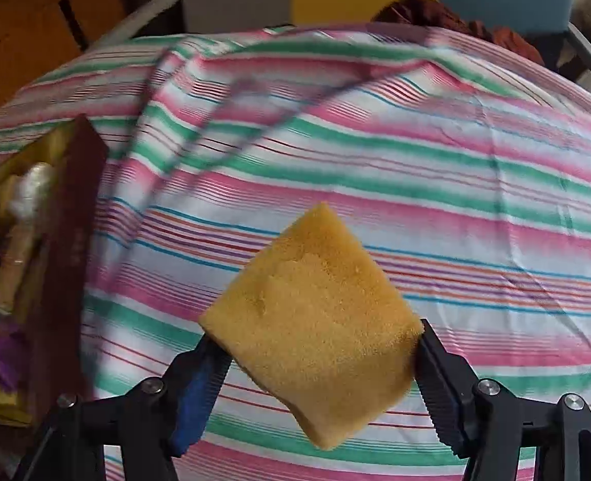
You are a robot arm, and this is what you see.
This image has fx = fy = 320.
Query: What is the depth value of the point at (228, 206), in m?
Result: ~0.228 metres
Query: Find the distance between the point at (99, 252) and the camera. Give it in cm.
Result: ~21.7 centimetres
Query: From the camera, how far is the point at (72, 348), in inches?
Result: ~6.8 inches
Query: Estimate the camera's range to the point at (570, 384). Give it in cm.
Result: ~13.7 centimetres
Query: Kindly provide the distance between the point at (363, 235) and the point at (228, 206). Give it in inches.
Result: ~3.9 inches
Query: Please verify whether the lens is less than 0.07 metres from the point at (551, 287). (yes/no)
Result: no
